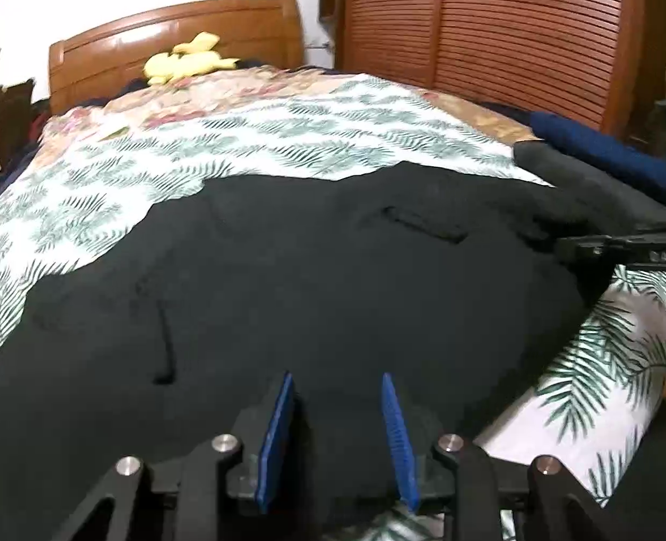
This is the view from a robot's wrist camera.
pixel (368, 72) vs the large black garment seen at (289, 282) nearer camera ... The large black garment seen at (289, 282).
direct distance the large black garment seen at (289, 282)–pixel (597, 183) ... 474 mm.
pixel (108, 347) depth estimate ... 150 mm.
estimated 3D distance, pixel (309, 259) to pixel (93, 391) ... 159 mm.
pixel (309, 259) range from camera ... 224 mm.
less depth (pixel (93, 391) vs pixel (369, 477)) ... Pixel (369, 477).
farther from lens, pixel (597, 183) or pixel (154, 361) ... Pixel (597, 183).
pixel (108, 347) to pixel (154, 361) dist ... 36 mm.
